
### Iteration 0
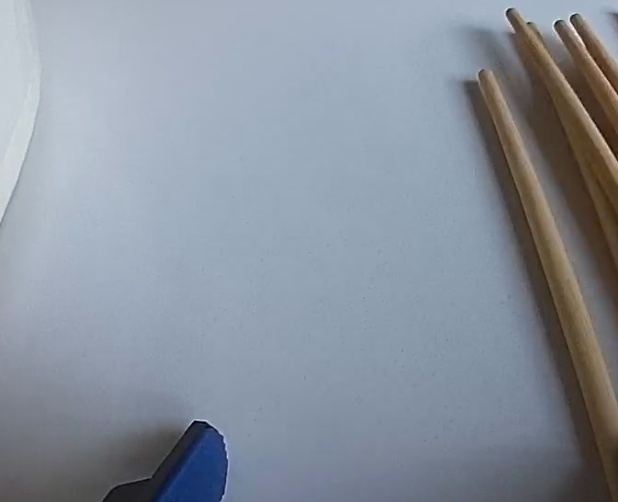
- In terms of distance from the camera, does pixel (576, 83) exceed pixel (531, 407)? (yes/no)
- Yes
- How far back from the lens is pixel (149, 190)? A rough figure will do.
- 17 cm

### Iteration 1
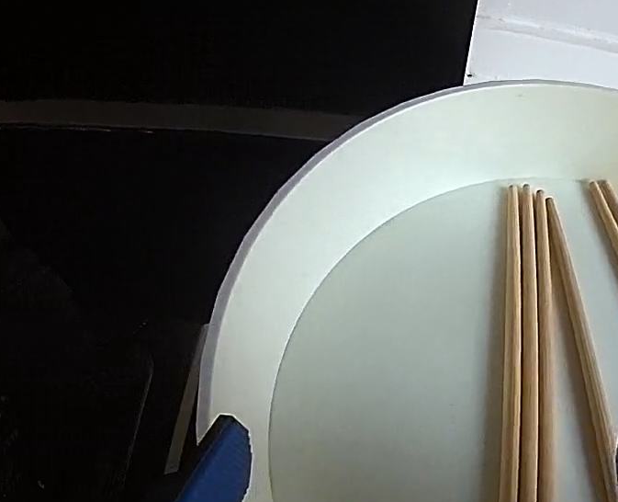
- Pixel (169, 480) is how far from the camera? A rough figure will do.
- 9 cm

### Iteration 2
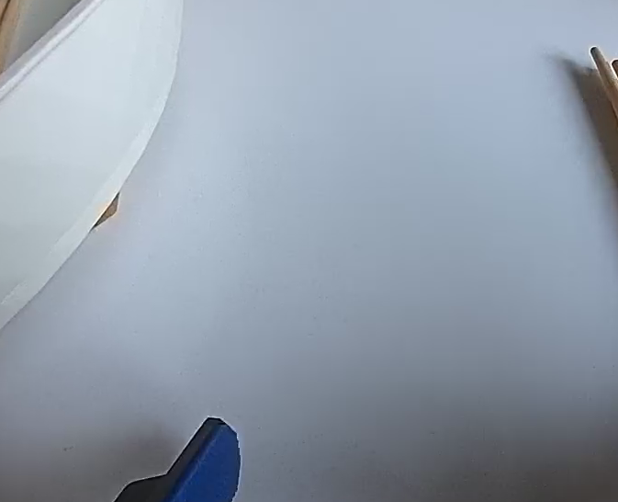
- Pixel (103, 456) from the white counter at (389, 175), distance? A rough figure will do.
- 13 cm
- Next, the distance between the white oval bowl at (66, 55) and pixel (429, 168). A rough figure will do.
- 12 cm
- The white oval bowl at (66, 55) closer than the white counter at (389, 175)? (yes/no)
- Yes

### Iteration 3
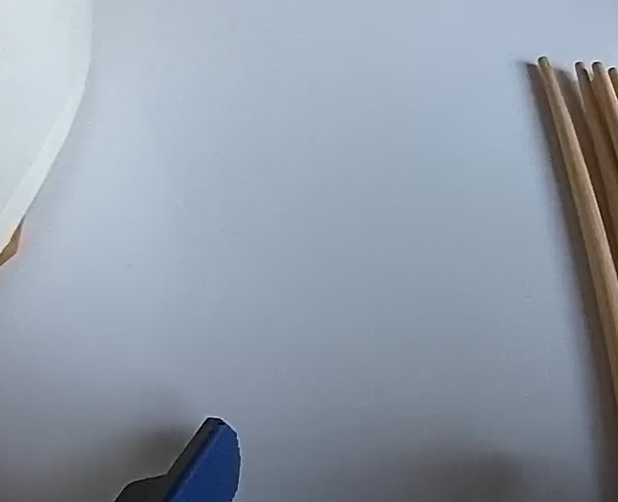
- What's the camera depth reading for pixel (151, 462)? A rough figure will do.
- 13 cm
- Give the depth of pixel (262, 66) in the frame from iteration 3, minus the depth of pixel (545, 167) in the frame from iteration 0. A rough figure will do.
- 6 cm

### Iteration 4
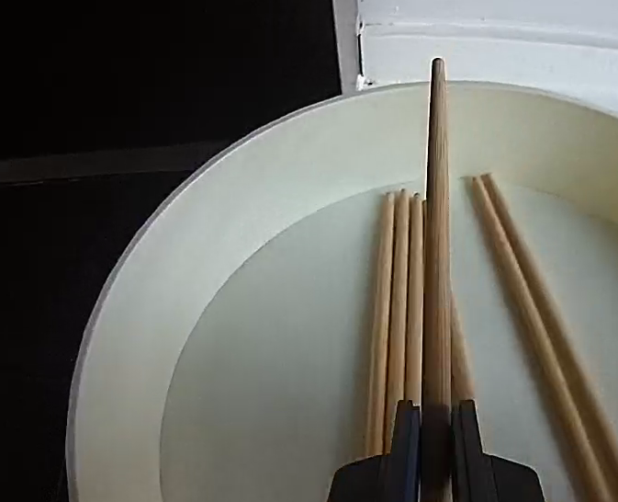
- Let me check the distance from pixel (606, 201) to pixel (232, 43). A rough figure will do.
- 21 cm

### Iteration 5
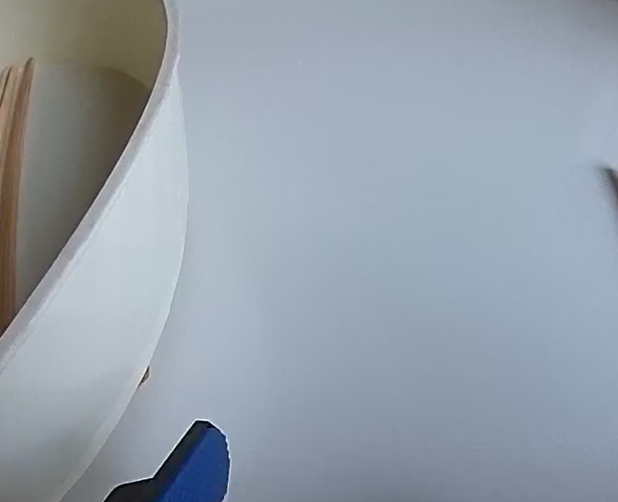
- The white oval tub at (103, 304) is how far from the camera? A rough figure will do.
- 13 cm
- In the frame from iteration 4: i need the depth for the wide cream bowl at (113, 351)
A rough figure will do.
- 21 cm
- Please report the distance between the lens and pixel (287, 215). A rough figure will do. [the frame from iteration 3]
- 16 cm
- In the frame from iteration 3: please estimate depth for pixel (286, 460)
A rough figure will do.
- 13 cm
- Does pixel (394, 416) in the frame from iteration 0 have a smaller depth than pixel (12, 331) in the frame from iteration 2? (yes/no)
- Yes
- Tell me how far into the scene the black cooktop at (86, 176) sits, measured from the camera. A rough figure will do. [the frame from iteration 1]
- 33 cm
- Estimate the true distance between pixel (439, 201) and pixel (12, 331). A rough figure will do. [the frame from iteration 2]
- 15 cm
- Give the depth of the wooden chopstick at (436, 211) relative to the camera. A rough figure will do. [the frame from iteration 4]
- 16 cm
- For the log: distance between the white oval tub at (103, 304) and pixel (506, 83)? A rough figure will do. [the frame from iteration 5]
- 22 cm
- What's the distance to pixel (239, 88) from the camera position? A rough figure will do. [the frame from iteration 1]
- 33 cm
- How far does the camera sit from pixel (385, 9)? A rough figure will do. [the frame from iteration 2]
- 24 cm
